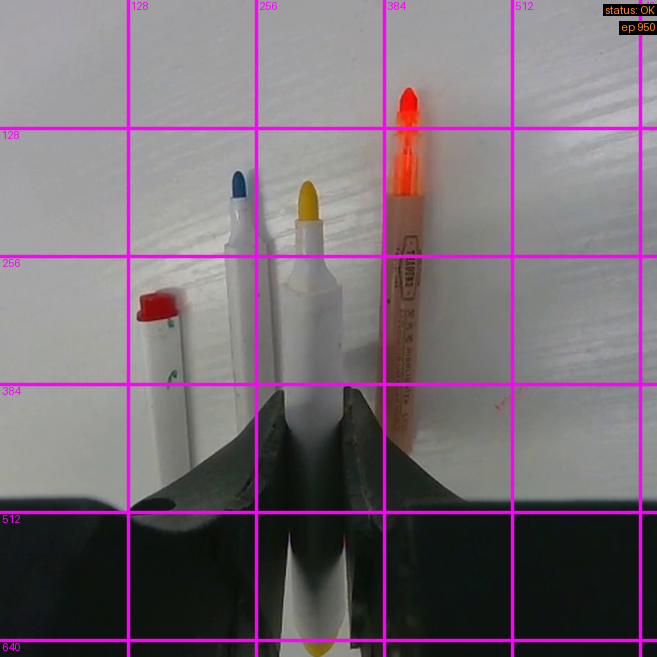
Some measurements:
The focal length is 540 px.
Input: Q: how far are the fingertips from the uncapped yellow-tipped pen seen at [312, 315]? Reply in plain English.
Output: That's about 4.5 centimeters.
